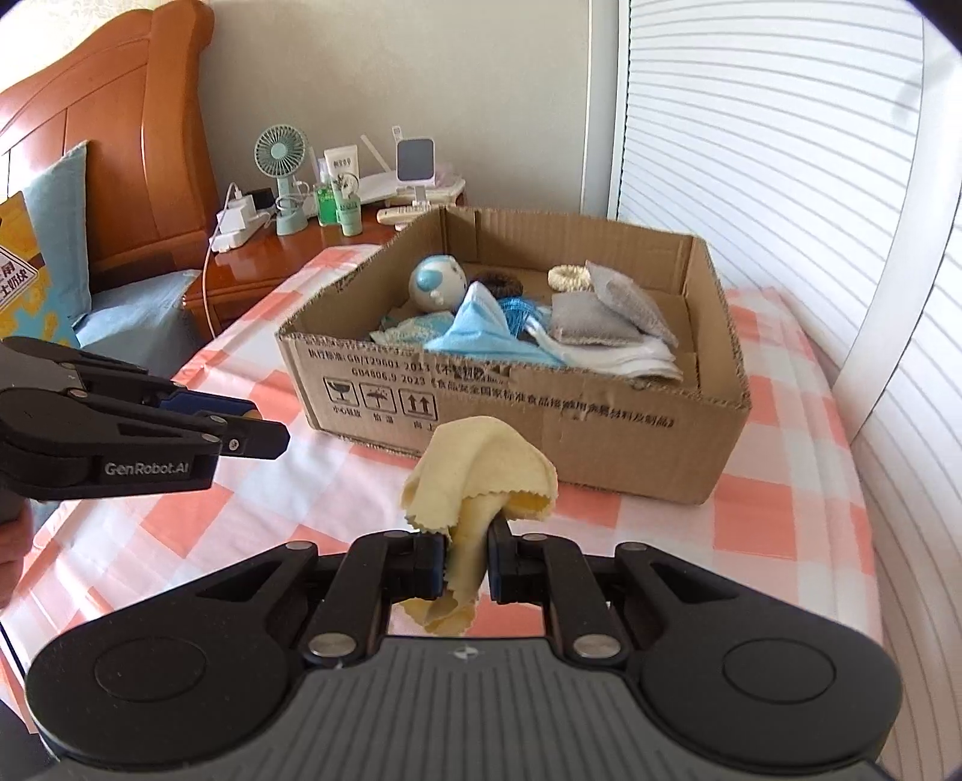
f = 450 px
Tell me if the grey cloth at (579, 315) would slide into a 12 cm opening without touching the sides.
Yes
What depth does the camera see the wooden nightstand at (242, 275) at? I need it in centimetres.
63.6 cm
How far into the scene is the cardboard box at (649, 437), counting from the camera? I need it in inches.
8.0 in
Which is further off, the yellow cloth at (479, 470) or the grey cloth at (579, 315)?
The grey cloth
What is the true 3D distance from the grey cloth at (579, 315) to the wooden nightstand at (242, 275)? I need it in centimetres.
57.2 cm
